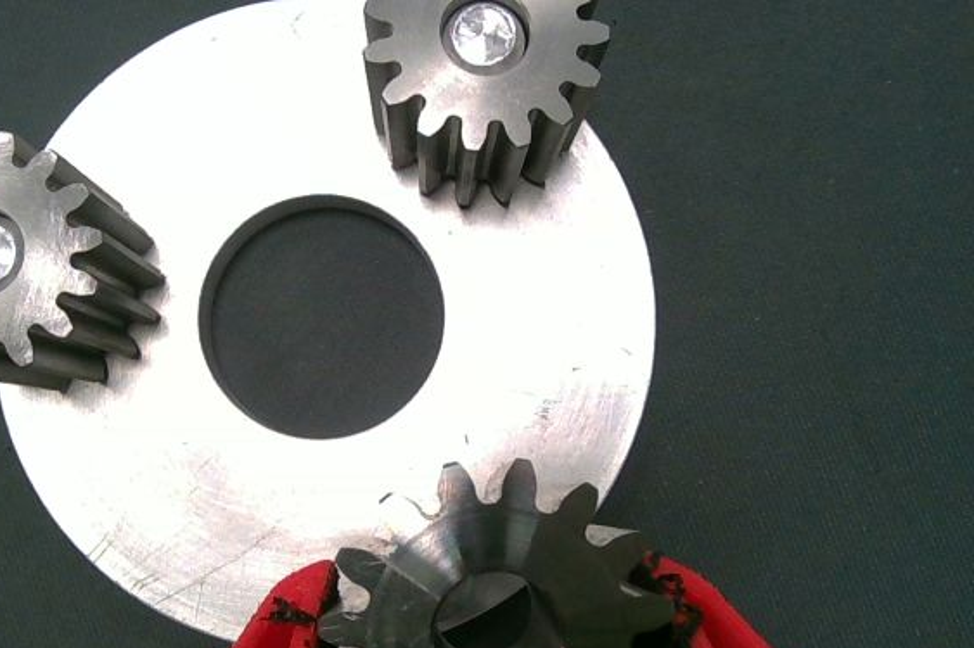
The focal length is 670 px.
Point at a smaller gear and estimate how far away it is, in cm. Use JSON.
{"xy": [14, 275], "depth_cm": 11.5}
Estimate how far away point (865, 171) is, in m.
0.154
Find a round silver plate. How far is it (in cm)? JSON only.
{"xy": [241, 116], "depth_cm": 14.3}
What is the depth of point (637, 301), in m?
0.142
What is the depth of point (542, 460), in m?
0.139
